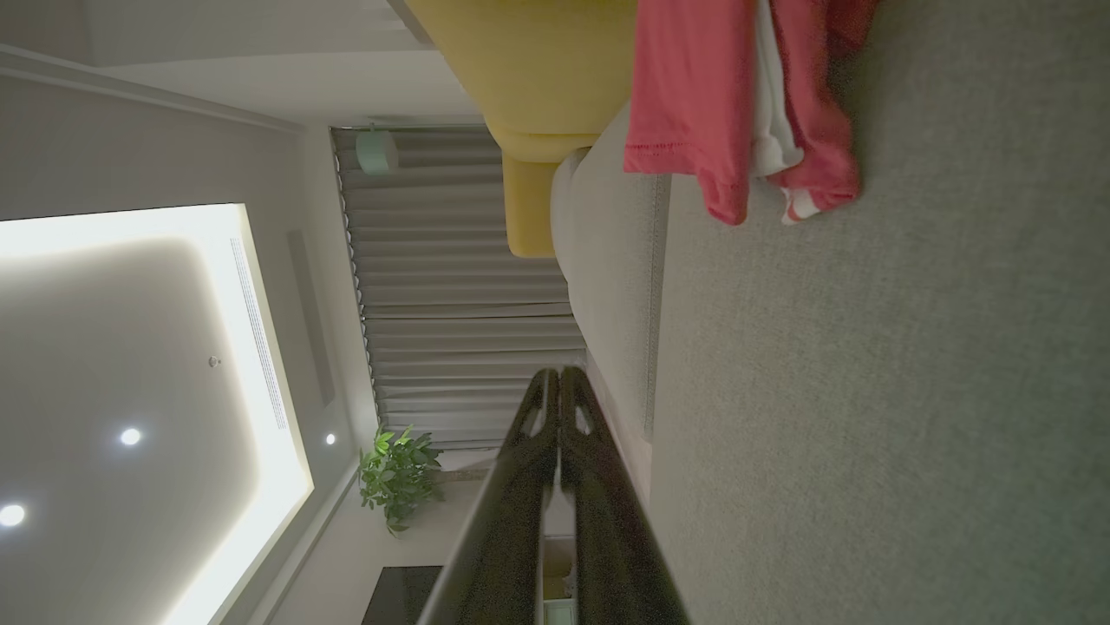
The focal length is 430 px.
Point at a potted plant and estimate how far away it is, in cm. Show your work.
Location: (399, 465)
Edges: (362, 503), (432, 448)
Apparent size = √((432 − 362)² + (503 − 448)²) = 89 px
Real size ≈ 66.4 cm
Depth = focal length × real size ÷ apparent size = 430 × 66.4 ÷ 89 = 320.8 cm
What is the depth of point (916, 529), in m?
0.127
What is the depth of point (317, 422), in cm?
359.5
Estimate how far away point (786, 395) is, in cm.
18.8
